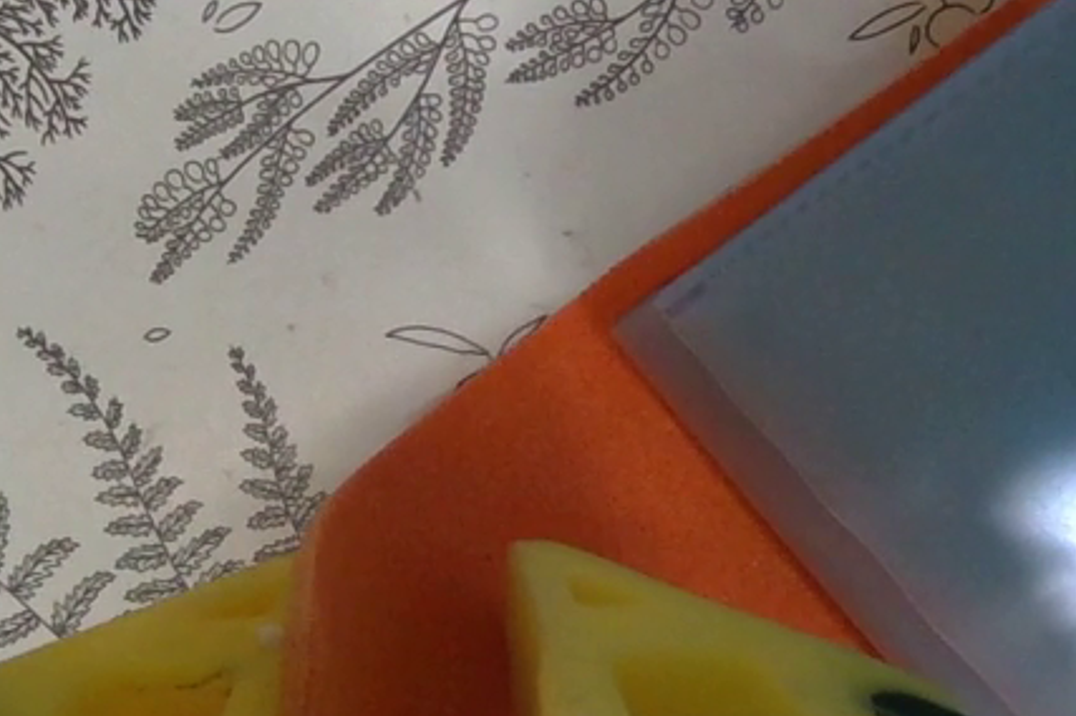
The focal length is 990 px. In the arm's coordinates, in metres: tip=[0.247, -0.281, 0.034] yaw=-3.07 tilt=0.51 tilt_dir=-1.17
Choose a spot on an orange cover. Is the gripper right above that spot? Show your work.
Orange cover: pixel (555, 447)
Where the gripper would land: (441, 559)
Gap right in the image ≈ 0.012 m
Gap up in the image ≈ 0.012 m
Image right, in the arm's axes = (cos(yaw), sin(yaw)) = (cos(-3.07), sin(-3.07)) = (-0.997, -0.072)
Image up, in the arm's axes = (-sin(yaw), cos(yaw)) = (0.072, -0.997)
Move = gap right × image right + gap up × image up = 0.012 × (-0.997, -0.072) + 0.012 × (0.072, -0.997) = (-0.011, -0.013) m
Goal = tip + move = (0.247, -0.281) + (-0.011, -0.013) = (0.236, -0.294) m
Distance to move = √((-0.011)² + (-0.013)²) = 0.017 m
Lined up (within 0.02 m)? 0.017 < 0.02, so yes
